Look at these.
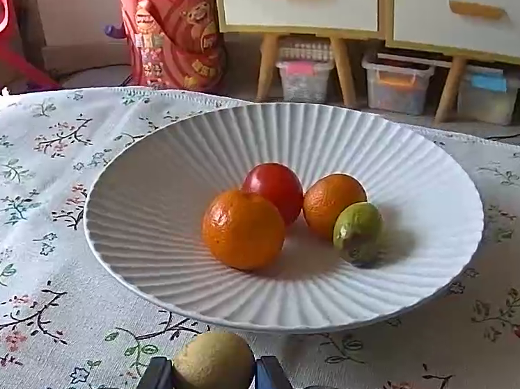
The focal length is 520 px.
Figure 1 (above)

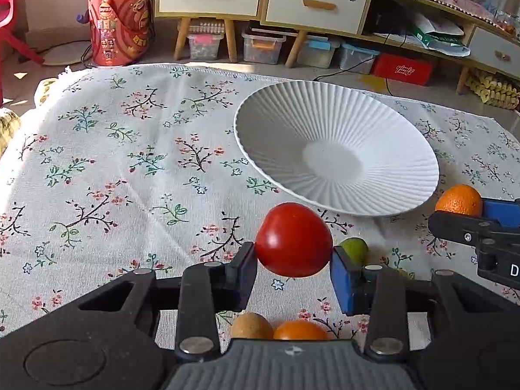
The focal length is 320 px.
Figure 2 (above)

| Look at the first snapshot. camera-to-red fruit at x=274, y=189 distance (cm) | 27.2 |
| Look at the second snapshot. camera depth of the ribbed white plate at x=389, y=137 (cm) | 35.0 |
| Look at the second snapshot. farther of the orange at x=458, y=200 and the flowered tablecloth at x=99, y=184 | flowered tablecloth |
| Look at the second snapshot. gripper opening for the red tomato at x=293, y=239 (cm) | 3.4 |
